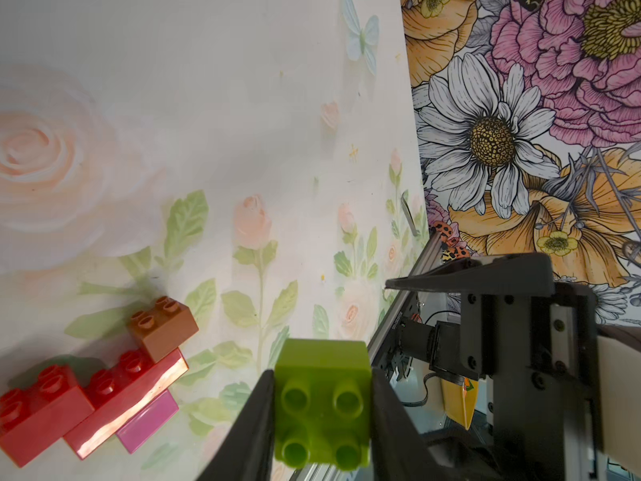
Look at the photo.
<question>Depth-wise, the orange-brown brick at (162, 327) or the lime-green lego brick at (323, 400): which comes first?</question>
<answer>lime-green lego brick</answer>
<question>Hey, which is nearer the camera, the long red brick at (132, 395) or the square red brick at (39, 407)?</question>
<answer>square red brick</answer>
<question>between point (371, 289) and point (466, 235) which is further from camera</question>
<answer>point (466, 235)</answer>
